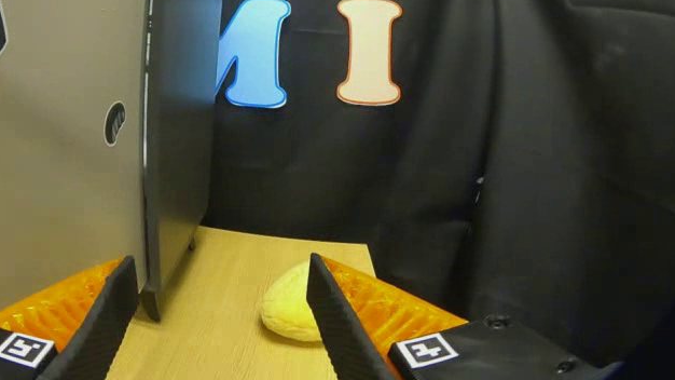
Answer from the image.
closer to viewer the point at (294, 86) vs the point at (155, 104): point at (155, 104)
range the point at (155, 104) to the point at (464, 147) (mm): 776
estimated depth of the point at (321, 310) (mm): 134
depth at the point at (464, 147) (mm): 872
